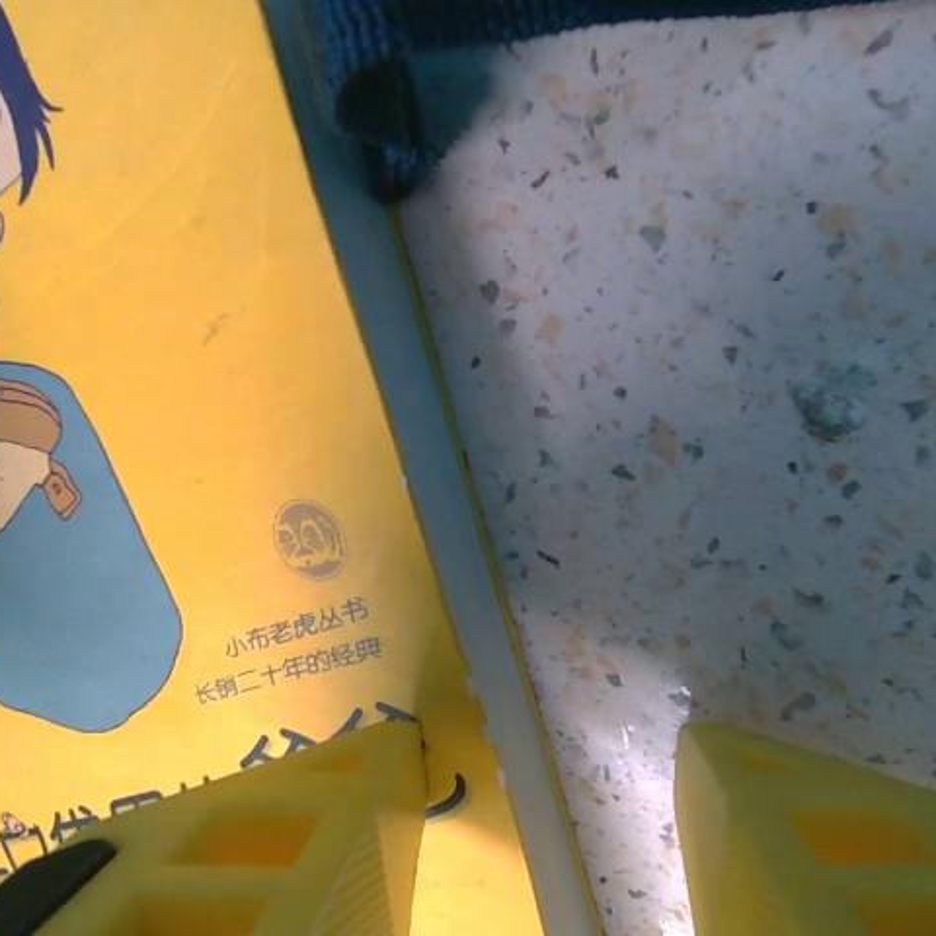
(1) The distance from the gripper fingertips to the yellow book at pixel [125, 390] is what?
Solution: Distance is 0.068 meters.
(2) The distance from the gripper fingertips to the backpack at pixel [379, 98] is what?
Solution: Distance is 0.077 meters.
